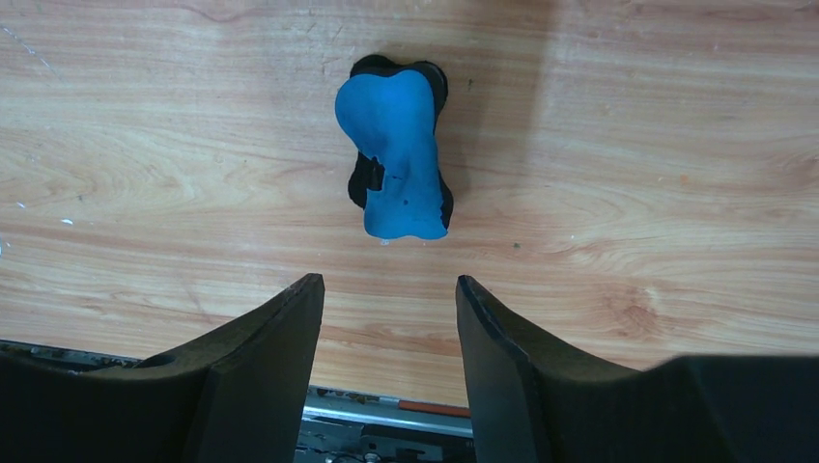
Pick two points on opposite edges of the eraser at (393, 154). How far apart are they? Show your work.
Physical span ≈ 7.3 cm
Edge pixels: (389, 59), (398, 238)
Span in the image = √((398 − 389)² + (238 − 59)²) = 179 px
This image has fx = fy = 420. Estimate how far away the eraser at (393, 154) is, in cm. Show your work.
Distance from the camera = focal length × physical span ÷ span in the image = 420 × 7.3 ÷ 179 = 17.1 cm
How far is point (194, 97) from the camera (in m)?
0.18
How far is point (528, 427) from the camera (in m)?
0.07
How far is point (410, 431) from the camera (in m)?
0.33
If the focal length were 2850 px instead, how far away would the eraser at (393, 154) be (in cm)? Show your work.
Distance from the camera = focal length × physical span ÷ span in the image = 2850 × 7.3 ÷ 179 = 116.2 cm
